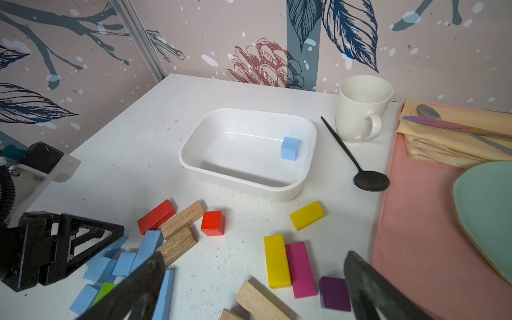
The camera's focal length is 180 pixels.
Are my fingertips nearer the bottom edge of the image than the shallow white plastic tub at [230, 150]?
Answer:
Yes.
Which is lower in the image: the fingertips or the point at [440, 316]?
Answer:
The point at [440, 316].
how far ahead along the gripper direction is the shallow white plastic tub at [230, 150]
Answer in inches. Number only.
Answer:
12.4
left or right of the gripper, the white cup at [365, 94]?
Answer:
right
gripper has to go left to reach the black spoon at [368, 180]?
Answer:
No.
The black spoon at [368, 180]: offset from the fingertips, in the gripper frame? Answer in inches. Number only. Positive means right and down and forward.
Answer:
(7.4, 3.0, 7.5)
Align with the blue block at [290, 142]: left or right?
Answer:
right
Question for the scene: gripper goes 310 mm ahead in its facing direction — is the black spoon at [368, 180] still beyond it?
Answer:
No.
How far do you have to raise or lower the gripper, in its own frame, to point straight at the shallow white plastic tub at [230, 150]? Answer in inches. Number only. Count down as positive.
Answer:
3.2
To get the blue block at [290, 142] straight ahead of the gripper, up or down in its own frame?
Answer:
down
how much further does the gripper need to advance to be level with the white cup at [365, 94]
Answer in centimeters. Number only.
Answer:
29.6
